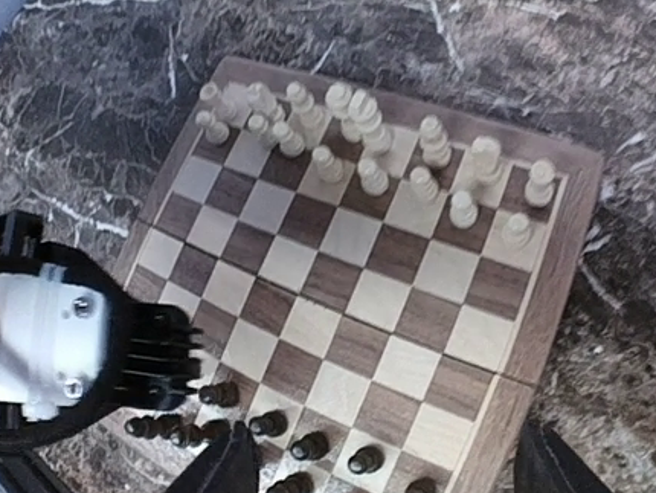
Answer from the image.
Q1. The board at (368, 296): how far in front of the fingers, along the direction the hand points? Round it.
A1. 0.18 meters

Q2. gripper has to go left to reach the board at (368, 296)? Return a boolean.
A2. true

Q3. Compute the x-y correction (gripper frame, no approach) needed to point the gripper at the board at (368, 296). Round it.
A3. left by 0.01 meters and down by 0.10 meters

